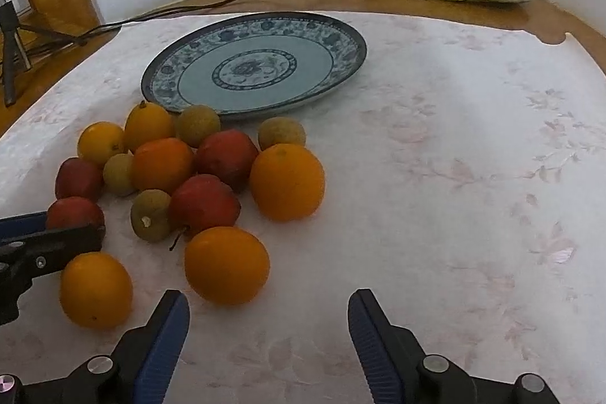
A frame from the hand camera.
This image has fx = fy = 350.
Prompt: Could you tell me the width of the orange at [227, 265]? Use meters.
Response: 0.033 m.

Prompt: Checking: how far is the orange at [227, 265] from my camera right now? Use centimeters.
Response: 12.6 cm.

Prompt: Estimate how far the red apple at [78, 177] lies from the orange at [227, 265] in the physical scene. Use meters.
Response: 0.112 m.

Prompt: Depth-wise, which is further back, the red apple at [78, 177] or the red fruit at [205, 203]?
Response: The red apple.

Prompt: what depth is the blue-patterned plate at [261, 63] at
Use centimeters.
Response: 26.3 cm.

